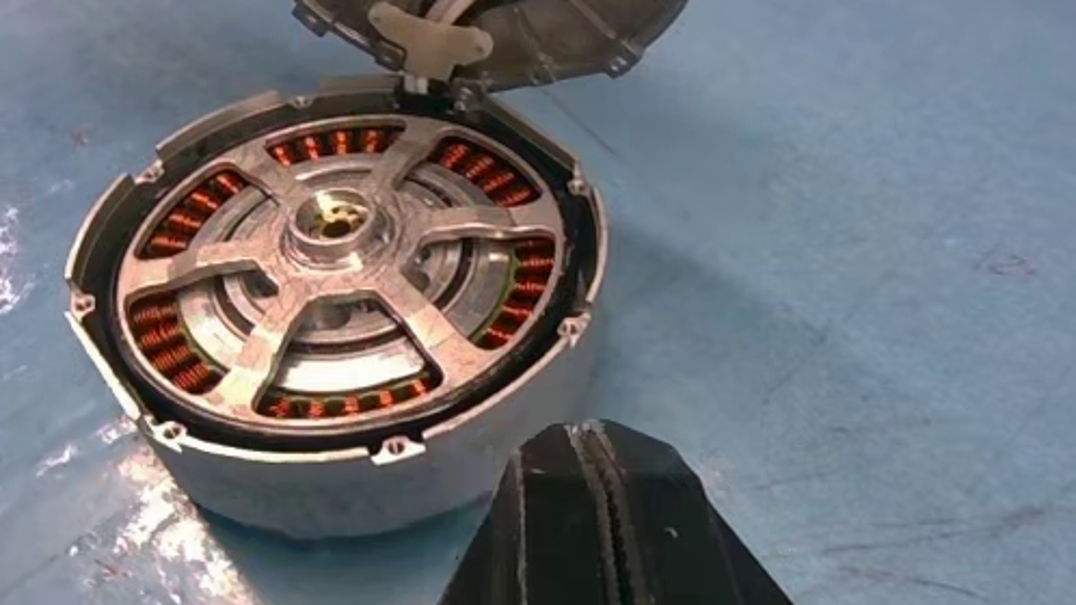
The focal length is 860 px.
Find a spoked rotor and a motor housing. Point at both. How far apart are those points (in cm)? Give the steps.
Spoked rotor: pixel (342, 281), depth ≈ 14.9 cm
Motor housing: pixel (303, 485), depth ≈ 13.0 cm
Gap in the image plane ≈ 3.3 cm
Depth gap = 14.9 − 13.0 = 1.9 cm
Total distance = √(gap in the image plane² + depth gap²) = √(3.3² + 1.9²) = 3.8 cm
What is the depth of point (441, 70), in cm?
17.2
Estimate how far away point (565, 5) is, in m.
0.155
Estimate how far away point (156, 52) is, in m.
0.249
